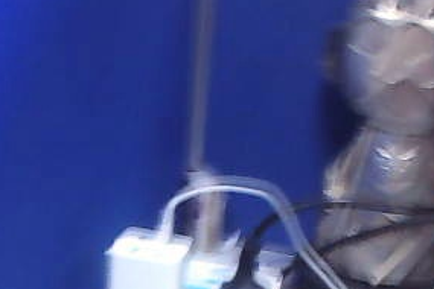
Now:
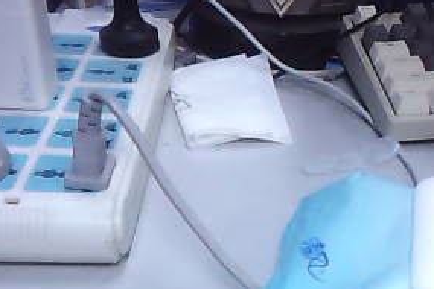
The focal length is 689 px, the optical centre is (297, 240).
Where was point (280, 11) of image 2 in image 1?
[375, 281]
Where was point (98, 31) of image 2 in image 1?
[217, 285]
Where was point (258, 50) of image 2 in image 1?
out of view
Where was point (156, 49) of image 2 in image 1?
out of view
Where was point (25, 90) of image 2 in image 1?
out of view
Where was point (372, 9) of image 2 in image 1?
out of view
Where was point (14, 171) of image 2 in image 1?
out of view
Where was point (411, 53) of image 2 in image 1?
out of view
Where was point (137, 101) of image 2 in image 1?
out of view
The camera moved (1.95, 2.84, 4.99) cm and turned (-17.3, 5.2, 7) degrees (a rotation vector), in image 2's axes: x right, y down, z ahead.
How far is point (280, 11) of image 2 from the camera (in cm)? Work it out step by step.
In image 1: (375, 281)
Lens distortion: small
Corrected for the turn = (375, 281) rotated by (17.3, -5.2, -7) degrees = (305, 64)
Shift in y = 64 - 11 = 53 px
Pixels from centre = 64 - 240 = -176 px
Depth = (focal length · move down - pixels from centre · move ahead) / shift = (689 · 2.84 - (-176) · 4.99) / 53 = (1956.76 - (-878.24)) / 53 = 2835 / 53 = 53.5 cm
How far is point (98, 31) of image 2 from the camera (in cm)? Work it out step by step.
In image 1: (217, 285)
Lens distortion: small
Corrected for the turn = (217, 285) rotated by (17.3, -5.2, -7) degrees = (143, 87)
Shift in y = 87 - 31 = 56 px
Pixels from centre = 87 - 240 = -153 px
Depth = (focal length · move down - pixels from centre · move ahead) / shift = (689 · 2.84 - (-153) · 4.99) / 56 = (1956.76 - (-763.47)) / 56 = 2720.23 / 56 = 48.6 cm
